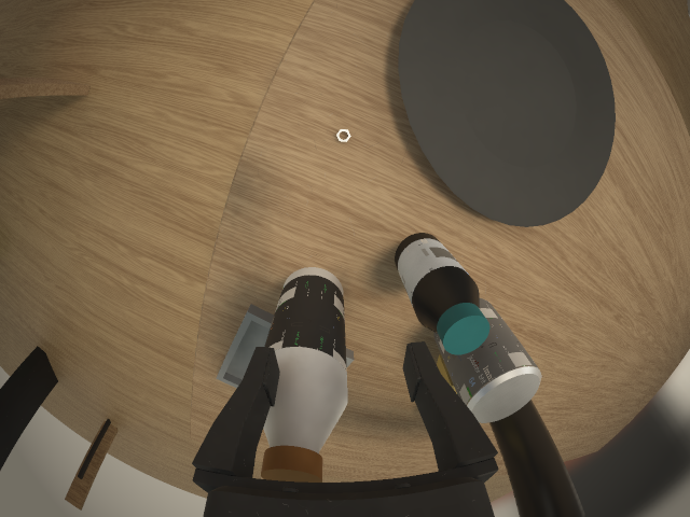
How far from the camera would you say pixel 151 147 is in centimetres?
79.4

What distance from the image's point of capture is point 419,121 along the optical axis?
7.07 inches

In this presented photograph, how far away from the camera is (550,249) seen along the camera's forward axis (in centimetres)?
24.7

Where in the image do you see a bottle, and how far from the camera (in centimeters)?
[441,293], 16.1 centimeters

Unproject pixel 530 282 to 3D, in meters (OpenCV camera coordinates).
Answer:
(0.210, 0.027, 0.263)

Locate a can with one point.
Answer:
(493, 372)

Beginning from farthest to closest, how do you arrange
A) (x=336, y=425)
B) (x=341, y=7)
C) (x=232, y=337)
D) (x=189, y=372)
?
(x=189, y=372), (x=336, y=425), (x=232, y=337), (x=341, y=7)

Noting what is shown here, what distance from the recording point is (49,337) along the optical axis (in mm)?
1231

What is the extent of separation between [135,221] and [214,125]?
53.1 cm

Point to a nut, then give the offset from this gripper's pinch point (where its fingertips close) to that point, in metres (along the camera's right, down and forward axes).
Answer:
[341, 131], offset (-0.001, -0.148, 0.067)

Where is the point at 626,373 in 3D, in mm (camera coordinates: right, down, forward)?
(727, 296, 402)

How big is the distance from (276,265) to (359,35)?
0.688ft

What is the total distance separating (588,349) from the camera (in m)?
0.33

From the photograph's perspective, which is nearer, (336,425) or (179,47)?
(336,425)

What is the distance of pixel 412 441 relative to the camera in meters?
0.39

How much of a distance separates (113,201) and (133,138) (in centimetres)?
29.3

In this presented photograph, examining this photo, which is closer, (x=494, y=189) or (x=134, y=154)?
(x=494, y=189)

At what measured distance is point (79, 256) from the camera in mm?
963

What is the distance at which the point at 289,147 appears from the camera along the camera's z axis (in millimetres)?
203

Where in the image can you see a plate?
[508,103]

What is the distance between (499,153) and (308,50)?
179 mm
